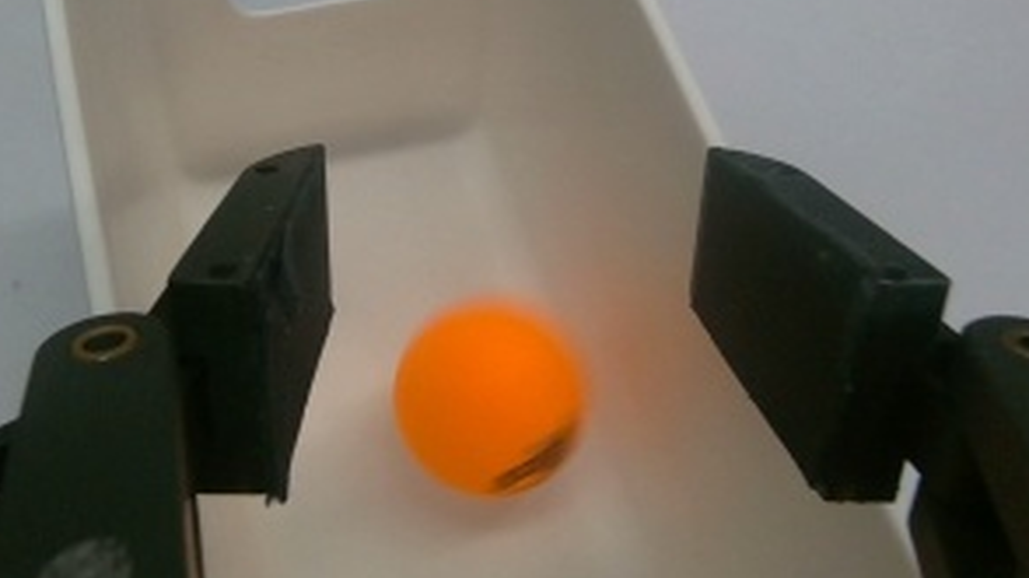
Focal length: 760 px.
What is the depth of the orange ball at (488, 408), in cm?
16.9
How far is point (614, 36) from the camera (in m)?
0.142
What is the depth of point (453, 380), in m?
0.172
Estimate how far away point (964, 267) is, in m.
0.229
